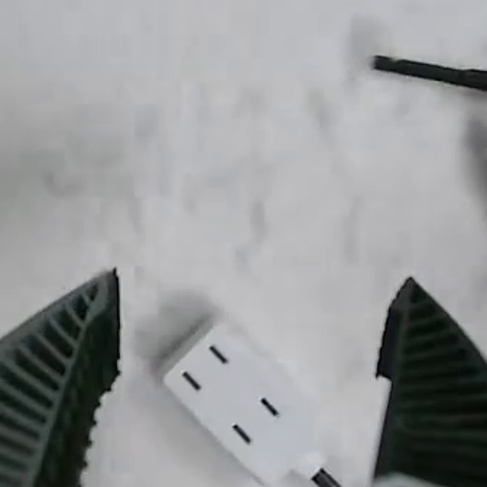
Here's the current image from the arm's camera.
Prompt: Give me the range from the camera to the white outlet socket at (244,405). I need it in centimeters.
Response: I'd estimate 21.5 centimeters.

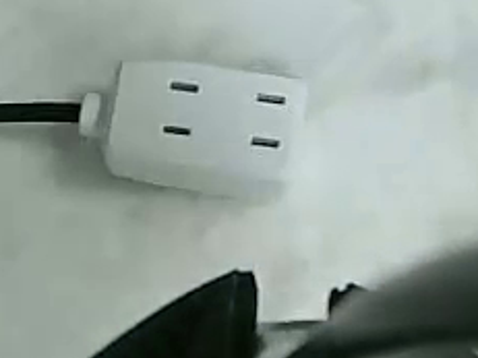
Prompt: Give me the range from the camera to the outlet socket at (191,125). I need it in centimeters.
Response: I'd estimate 23.6 centimeters.

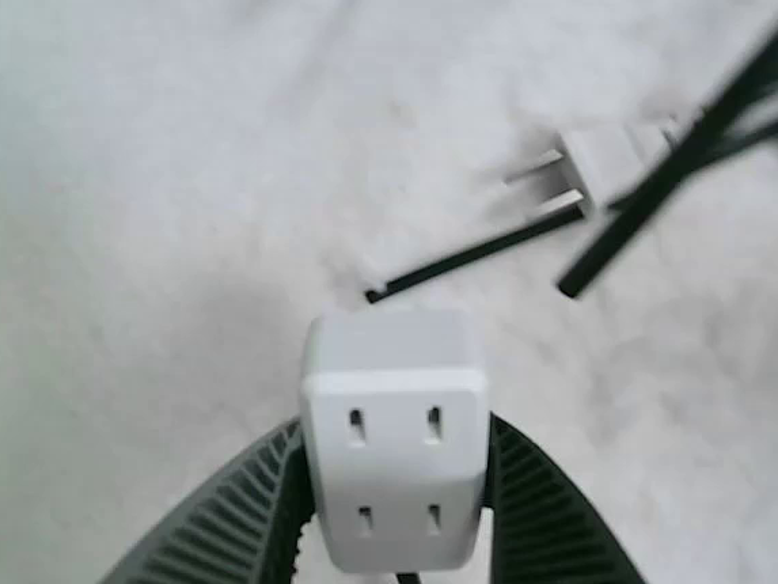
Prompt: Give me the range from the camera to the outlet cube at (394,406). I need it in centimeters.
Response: I'd estimate 10.0 centimeters.

